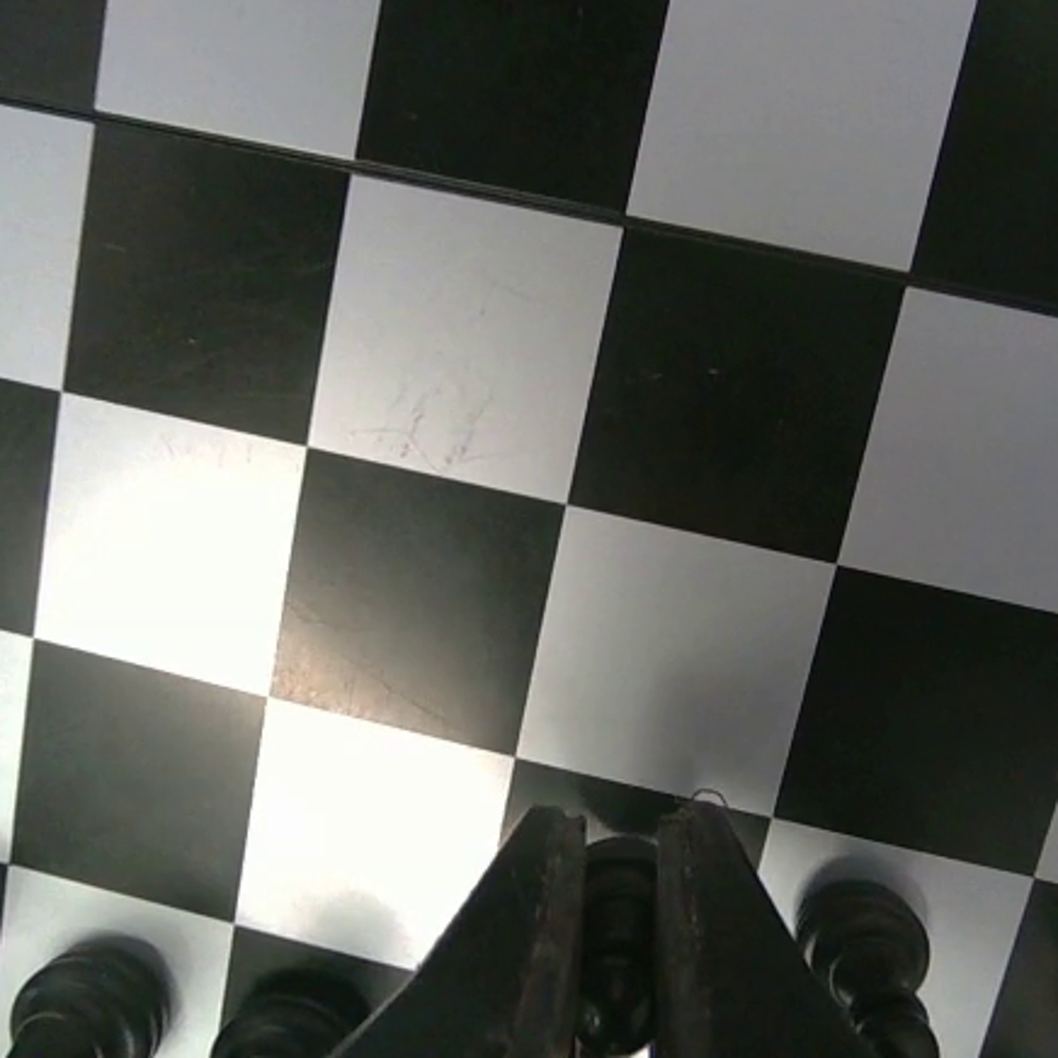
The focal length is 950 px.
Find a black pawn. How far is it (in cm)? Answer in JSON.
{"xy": [862, 935], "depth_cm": 10.7}
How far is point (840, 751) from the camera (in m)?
0.111
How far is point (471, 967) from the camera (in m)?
0.062
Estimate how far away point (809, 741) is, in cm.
11.1
